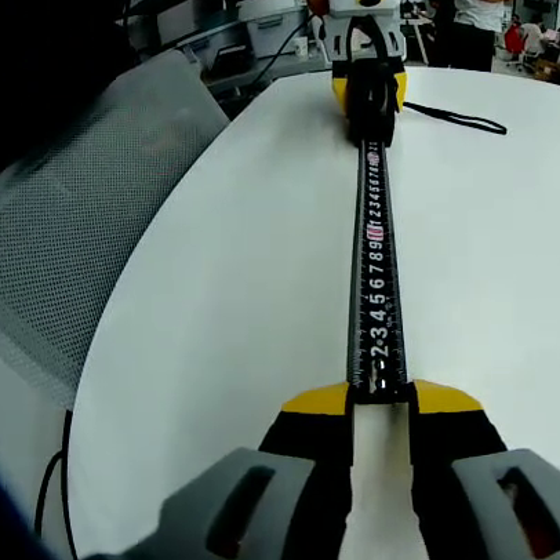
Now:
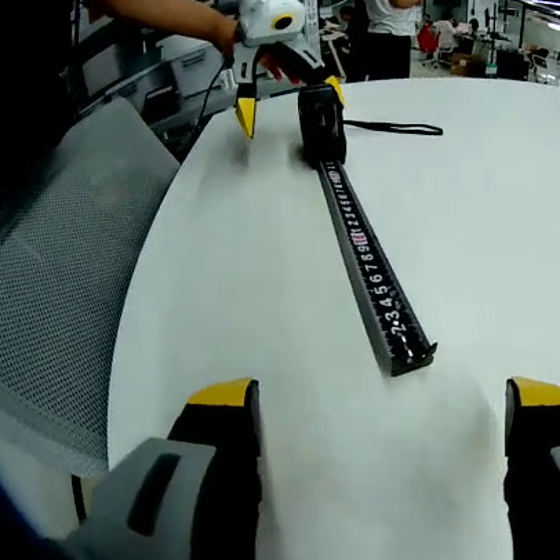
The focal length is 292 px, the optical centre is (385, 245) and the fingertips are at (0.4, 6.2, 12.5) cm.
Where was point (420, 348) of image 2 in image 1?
[394, 382]
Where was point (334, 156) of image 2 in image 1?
[379, 136]
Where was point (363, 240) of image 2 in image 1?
[379, 236]
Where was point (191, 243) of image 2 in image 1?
[212, 204]
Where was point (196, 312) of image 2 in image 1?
[193, 277]
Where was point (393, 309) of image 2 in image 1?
[383, 325]
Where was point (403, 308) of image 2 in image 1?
[394, 327]
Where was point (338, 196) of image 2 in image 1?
[370, 181]
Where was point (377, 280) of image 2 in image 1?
[377, 286]
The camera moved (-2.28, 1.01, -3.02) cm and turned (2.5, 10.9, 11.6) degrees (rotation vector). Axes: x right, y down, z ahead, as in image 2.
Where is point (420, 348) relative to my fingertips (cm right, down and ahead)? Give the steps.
Same point in image 1: (394, 382)
Lens distortion: small
Without the rotation = (394, 382) rotated by (-2.5, -10.9, -11.6) degrees = (368, 399)
Parallax in x = 368 − 420 = -52 px
Pixels from centre = 368 − 385 = -17 px
Depth = (focal length × move right − pixels from centre × move ahead) ÷ parallax = (292 × (-2.28) − (-17) × (-3.02)) ÷ (-52) = (-665.76 − 51.34) ÷ (-52) = -717.1 ÷ (-52) = 13.8 cm
Right of the camera ≈ 1.7 cm
Down from the camera ≈ 5.2 cm
From the fingertips = (right, down, depth) − fingertips = (1.7, 5.2, 13.8) − (0.4, 6.2, 12.5) = (1.3, -1.0, 1.3) cm
If I closed now, would that point be between the fingertips? maybe
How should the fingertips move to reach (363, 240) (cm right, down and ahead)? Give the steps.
Same point in image 1: (379, 236)
Lens distortion: small
Without the rotation = (379, 236) rotated by (-2.5, -10.9, -11.6) degrees = (322, 256)
Parallax in x = 322 − 363 = -41 px
Pixels from centre = 322 − 385 = -63 px
Depth = (focal length × move right − pixels from centre × move ahead) ÷ parallax = (292 × (-2.28) − (-63) × (-3.02)) ÷ (-41) = (-665.76 − 190.26) ÷ (-41) = -856.02 ÷ (-41) = 20.9 cm
Right of the camera = (x − centre x) × depth ÷ focal length = (363 − 385) × 20.9 ÷ 292 = -1.6 cm
Down from the camera = (y − centre y) × depth ÷ focal length = (240 − 245) × 20.9 ÷ 292 = -0.4 cm
From the fingertips = (right, down, depth) − fingertips = (-1.6, -0.4, 20.9) − (0.4, 6.2, 12.5) = (-2.0, -6.6, 8.4) cm
If I closed now, would that point be between the fingertips? no
